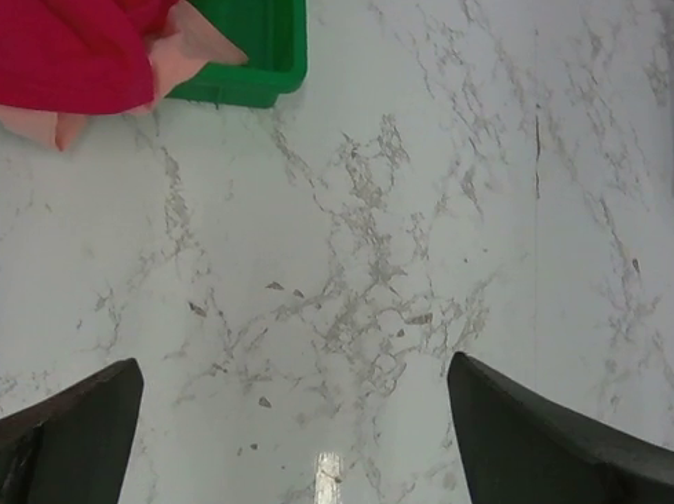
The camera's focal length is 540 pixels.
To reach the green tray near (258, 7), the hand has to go left.
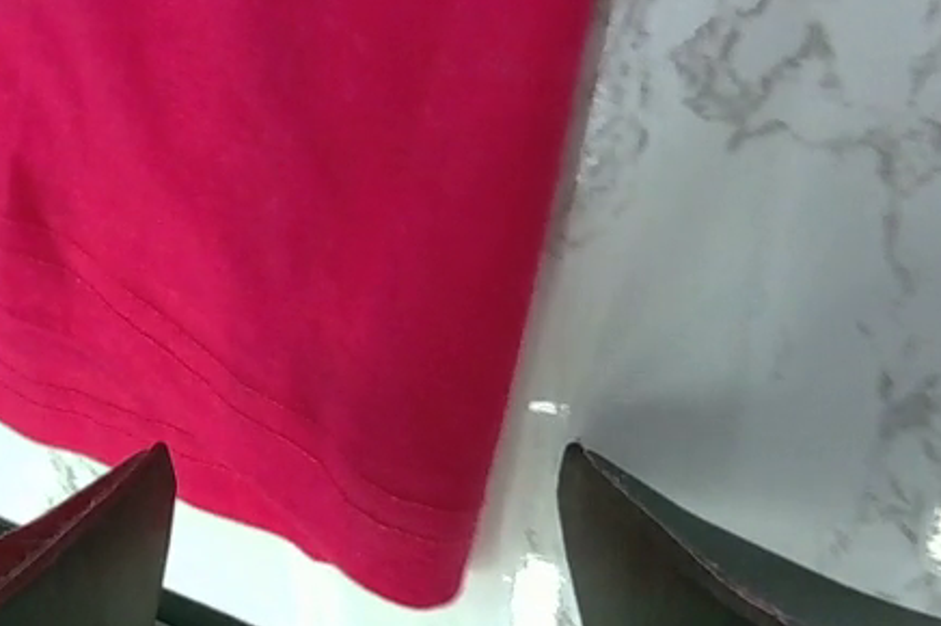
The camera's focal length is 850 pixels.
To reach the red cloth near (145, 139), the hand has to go left.
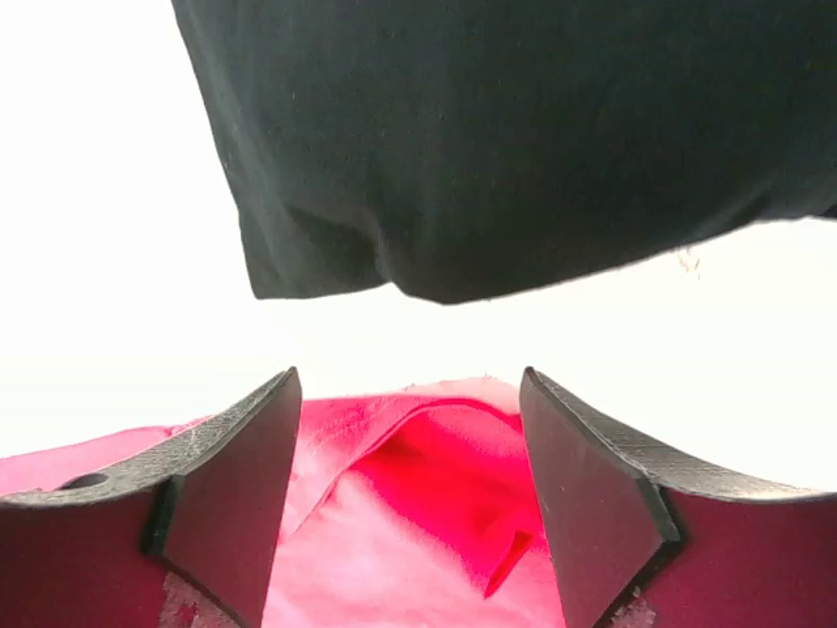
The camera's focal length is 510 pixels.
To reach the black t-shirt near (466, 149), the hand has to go right.
